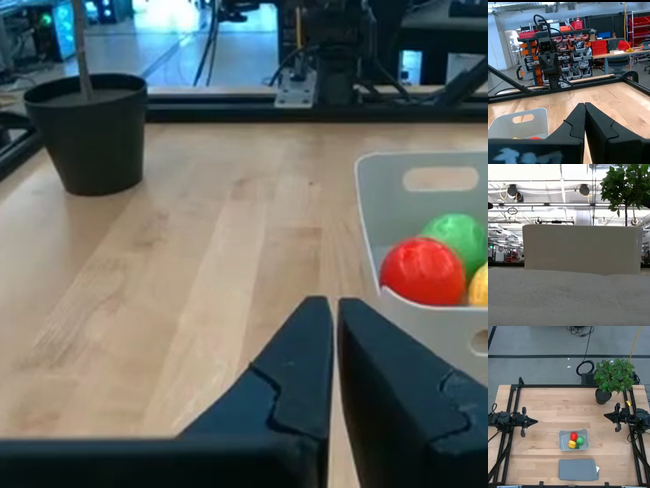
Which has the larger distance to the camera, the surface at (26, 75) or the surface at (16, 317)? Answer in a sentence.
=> Between the surface at (16, 317) and the surface at (26, 75), the one that lies farther from the camera is the surface at (26, 75).
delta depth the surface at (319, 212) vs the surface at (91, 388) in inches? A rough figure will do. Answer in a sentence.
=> Along the optical axis, the surface at (319, 212) lies beyond the surface at (91, 388) by 7 in.
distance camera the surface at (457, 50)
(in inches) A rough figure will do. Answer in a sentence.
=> The distance between the lens and the surface at (457, 50) is 40 in.
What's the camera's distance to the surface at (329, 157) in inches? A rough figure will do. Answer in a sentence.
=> The distance between the camera and the surface at (329, 157) comes out to 25 in.
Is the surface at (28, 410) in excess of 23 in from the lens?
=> No.
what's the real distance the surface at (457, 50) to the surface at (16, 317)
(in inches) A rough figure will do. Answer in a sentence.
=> The straight-line distance between the surface at (457, 50) and the surface at (16, 317) is 36 in.
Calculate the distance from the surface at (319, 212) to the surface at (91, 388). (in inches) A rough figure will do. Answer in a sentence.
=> The distance separating the surface at (319, 212) and the surface at (91, 388) is roughly 10 in.
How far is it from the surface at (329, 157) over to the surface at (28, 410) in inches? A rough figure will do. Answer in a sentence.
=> The real-world distance between the surface at (329, 157) and the surface at (28, 410) is approximately 16 in.
